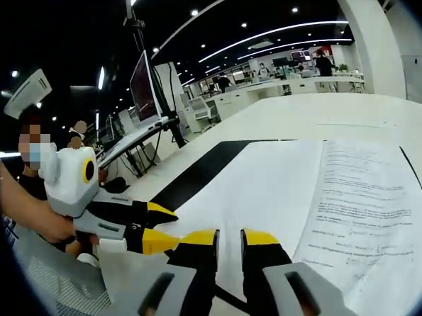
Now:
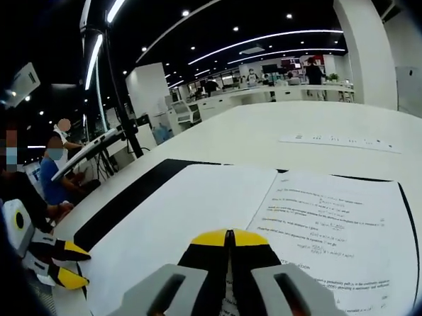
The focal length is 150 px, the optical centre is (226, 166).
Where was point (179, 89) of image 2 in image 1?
[190, 87]
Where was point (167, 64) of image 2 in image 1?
[178, 63]
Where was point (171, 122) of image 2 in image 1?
[188, 119]
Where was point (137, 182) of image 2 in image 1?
[201, 160]
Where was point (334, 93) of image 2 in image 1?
[345, 84]
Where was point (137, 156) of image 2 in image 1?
[180, 145]
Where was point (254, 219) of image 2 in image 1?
[321, 163]
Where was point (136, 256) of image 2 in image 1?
[244, 202]
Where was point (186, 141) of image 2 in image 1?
[232, 128]
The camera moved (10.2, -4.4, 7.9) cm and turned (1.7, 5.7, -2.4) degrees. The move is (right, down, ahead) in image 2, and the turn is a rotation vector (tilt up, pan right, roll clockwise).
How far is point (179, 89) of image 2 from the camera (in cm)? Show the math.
Same point in image 1: (190, 87)
Lens distortion: too large to triangulate
Depth by eye ~ 511.2 cm
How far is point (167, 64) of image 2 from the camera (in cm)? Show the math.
Same point in image 1: (178, 63)
Lens distortion: too large to triangulate
Depth by eye ~ 422.6 cm
